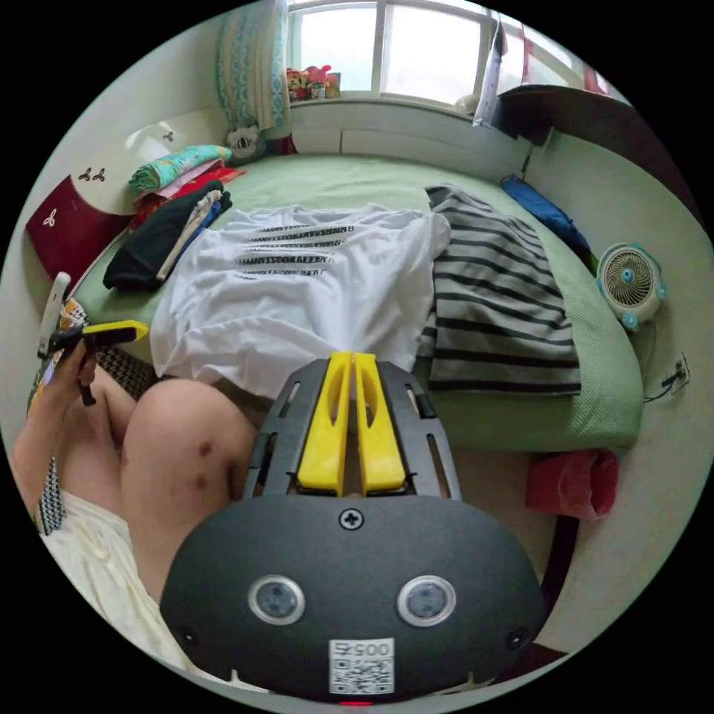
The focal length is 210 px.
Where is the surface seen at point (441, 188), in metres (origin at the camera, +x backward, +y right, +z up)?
(-0.280, 0.148, 0.309)

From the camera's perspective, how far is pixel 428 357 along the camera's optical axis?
0.744 feet

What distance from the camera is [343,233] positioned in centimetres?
35.1

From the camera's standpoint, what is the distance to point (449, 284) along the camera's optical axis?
0.232 meters

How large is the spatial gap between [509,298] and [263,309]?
34.9 centimetres

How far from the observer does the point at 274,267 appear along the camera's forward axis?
13.06 inches

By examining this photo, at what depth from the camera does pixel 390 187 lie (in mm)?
568

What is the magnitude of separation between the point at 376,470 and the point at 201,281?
0.438 meters

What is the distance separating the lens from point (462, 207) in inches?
10.42

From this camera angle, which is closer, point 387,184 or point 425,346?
point 425,346

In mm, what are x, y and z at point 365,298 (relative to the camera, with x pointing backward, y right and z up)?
(-269, 9, 83)

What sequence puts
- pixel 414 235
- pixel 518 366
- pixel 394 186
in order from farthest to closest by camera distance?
pixel 394 186, pixel 414 235, pixel 518 366

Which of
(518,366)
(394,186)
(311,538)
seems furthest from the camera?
(394,186)

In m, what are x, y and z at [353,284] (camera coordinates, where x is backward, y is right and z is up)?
(-0.294, -0.008, 0.113)

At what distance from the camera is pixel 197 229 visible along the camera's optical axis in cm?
37.9

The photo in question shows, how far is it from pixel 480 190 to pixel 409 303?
1067mm

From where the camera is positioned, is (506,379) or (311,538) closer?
(311,538)

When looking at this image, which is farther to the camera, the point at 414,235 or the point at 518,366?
the point at 414,235

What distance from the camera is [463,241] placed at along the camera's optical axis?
0.824 ft

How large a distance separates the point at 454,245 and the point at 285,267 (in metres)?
0.275

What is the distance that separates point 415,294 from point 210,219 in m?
0.593

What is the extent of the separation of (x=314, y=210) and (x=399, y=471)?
57.2cm

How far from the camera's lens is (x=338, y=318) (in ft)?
0.871
